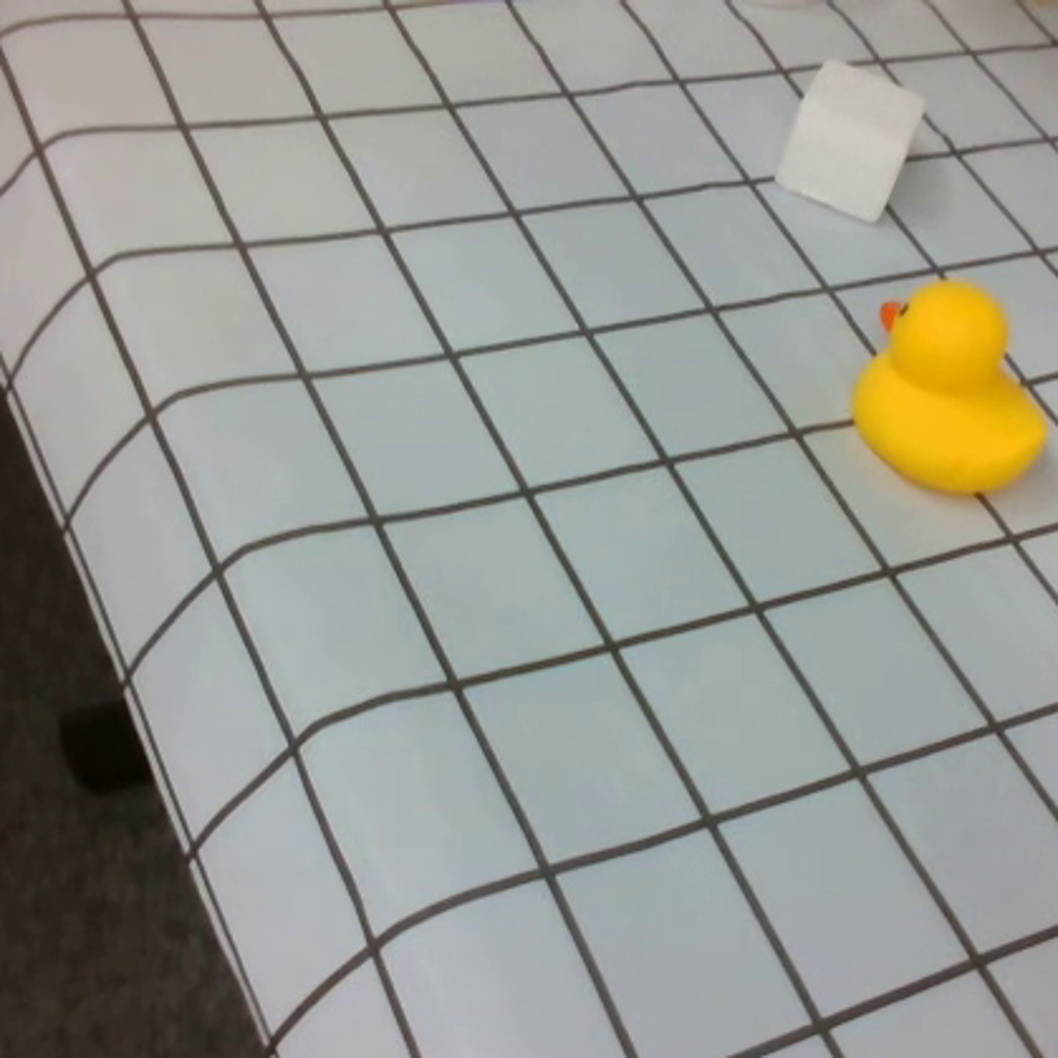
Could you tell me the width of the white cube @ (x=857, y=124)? About 0.034 meters, judging by the image.
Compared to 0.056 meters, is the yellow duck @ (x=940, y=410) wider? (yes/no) no
